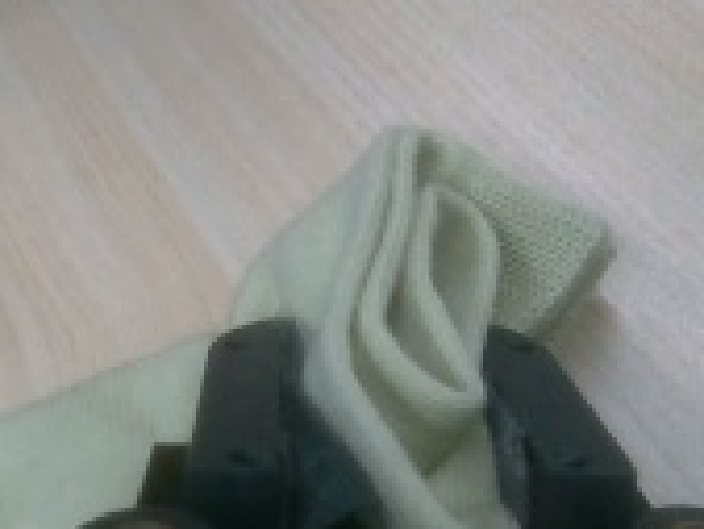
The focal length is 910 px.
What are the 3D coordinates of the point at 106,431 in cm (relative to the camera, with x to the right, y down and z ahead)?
(-2.9, 2.0, 10.5)

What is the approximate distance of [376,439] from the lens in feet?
0.261

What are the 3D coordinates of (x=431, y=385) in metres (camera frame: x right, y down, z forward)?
(0.007, 0.011, 0.085)

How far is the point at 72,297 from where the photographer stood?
151 millimetres

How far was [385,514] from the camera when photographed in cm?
7.7

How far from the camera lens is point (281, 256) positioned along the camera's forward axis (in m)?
0.106

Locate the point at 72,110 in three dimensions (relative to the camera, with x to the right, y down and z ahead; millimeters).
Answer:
(-53, -29, 170)

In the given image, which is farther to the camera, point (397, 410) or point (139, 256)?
point (139, 256)

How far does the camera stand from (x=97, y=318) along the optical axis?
148 millimetres

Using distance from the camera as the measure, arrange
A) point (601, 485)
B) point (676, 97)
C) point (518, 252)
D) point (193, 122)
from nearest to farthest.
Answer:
point (601, 485)
point (518, 252)
point (676, 97)
point (193, 122)

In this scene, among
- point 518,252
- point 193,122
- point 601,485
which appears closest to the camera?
point 601,485

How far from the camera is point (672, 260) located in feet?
0.414

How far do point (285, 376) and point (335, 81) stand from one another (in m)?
0.081

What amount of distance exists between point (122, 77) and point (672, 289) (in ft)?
0.343

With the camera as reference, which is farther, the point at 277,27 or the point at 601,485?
the point at 277,27

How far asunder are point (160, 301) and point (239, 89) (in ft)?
0.136

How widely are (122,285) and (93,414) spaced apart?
0.046 m

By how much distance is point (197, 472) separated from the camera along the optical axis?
0.229ft

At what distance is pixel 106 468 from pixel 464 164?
0.054 meters

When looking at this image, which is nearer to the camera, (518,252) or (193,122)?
(518,252)

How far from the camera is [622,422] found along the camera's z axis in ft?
0.387

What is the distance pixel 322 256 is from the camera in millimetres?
99
